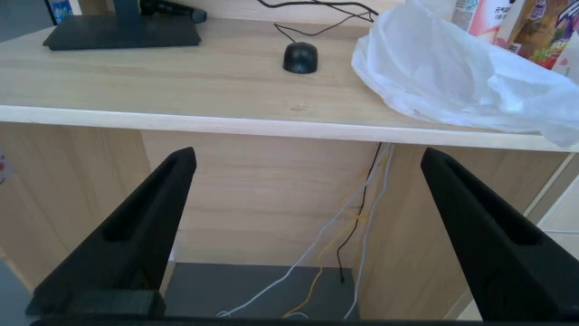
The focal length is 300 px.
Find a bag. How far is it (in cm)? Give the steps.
Location: (452, 62)
Edges: (452, 124), (492, 45)
Apparent span = √((492 - 452)² + (124 - 45)²) = 89 px
Real span ≈ 8.5 cm
Depth = focal length · real span / apparent span = 300 · 8.5 / 89 = 28.7 cm
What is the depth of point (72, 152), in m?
0.582
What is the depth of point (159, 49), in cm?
47.6
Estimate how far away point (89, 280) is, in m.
0.068
